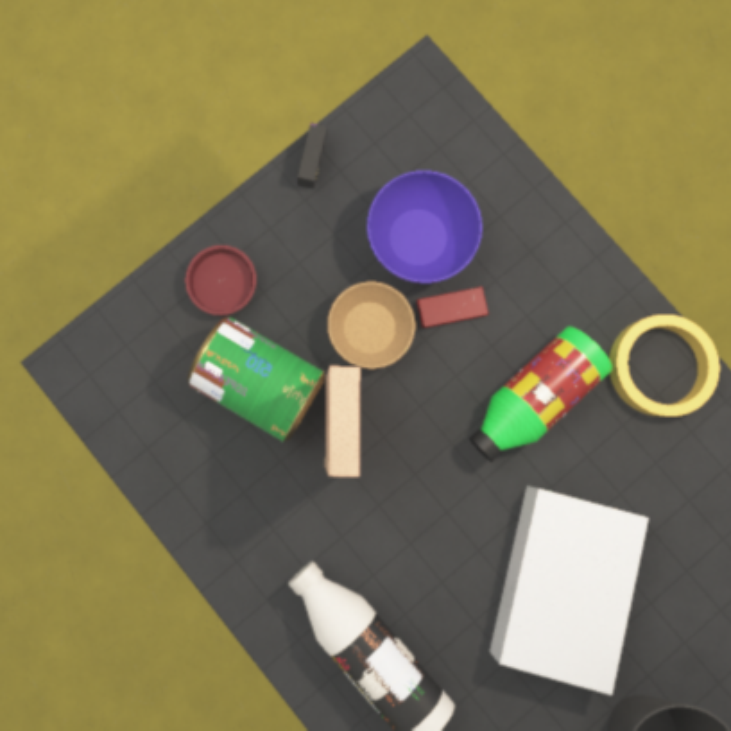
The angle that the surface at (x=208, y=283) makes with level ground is 0 deg.
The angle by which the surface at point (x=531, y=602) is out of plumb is 90 deg.
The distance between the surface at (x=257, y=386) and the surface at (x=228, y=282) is 5 inches.
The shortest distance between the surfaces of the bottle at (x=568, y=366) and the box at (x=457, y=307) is 2 inches.
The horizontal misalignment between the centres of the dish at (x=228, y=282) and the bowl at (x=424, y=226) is 8 inches.
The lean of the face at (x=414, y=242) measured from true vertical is 90 deg.
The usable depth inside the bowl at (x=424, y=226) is 2 inches.
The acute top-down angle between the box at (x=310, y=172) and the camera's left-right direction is 78 deg.
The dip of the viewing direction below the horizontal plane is 85 deg.
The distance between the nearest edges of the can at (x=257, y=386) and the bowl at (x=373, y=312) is 1 inch.
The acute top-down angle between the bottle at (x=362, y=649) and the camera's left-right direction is 48 deg.
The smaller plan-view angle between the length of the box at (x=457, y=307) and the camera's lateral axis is 12 deg.
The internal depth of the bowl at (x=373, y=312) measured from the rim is 1 inch.
